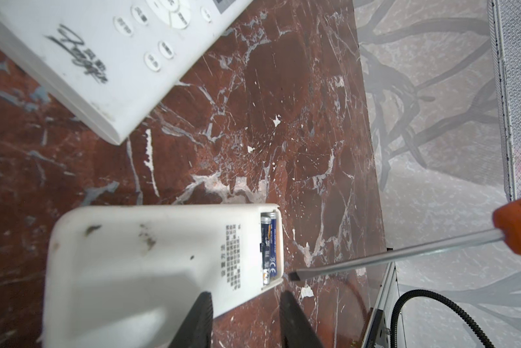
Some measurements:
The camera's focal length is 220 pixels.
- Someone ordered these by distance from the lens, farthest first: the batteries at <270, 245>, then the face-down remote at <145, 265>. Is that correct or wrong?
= correct
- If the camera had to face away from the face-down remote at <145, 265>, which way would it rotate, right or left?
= right
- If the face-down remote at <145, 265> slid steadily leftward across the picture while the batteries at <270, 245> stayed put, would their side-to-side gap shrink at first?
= no
